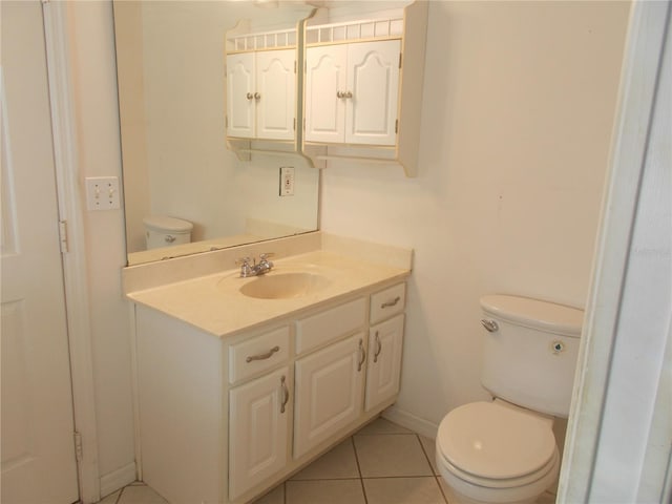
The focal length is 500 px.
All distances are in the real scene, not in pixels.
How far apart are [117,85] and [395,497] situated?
1948mm

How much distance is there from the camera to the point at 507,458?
1.65 metres

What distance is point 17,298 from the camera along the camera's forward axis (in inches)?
65.6

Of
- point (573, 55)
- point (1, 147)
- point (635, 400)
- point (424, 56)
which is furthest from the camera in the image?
point (424, 56)

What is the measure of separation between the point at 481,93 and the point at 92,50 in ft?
4.91

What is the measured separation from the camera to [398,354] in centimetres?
250

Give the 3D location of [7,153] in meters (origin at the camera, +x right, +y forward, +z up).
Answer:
(-1.04, 1.58, 0.31)

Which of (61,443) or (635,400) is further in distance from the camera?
(61,443)

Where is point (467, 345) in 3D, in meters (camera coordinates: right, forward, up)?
(0.61, 2.31, -0.44)

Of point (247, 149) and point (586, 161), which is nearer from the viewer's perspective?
point (586, 161)

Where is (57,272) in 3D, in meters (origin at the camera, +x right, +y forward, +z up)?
(-0.98, 1.74, -0.07)

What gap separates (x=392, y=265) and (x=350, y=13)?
48.9 inches

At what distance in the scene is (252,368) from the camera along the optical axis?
1728 millimetres

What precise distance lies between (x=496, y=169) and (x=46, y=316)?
1824 mm

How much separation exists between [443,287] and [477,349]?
32 centimetres

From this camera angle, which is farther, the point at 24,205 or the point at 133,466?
the point at 133,466

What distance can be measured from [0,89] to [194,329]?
0.96m

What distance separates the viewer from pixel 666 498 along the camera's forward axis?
43 cm

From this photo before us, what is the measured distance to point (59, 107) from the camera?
1.65 meters

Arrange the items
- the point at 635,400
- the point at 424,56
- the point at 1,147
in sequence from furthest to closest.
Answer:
the point at 424,56
the point at 1,147
the point at 635,400

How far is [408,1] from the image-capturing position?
2201mm

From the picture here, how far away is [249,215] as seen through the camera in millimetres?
2475

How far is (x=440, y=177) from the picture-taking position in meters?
2.27
